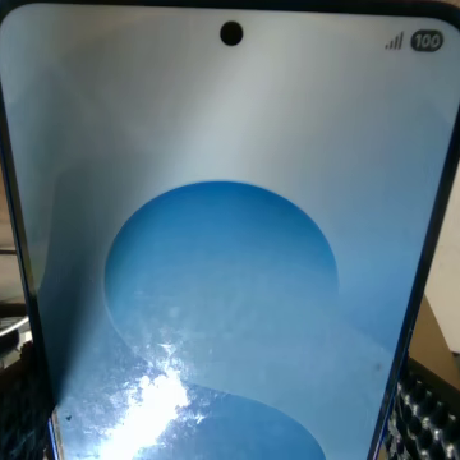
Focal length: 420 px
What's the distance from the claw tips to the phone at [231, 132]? Distance is 5.7 cm.
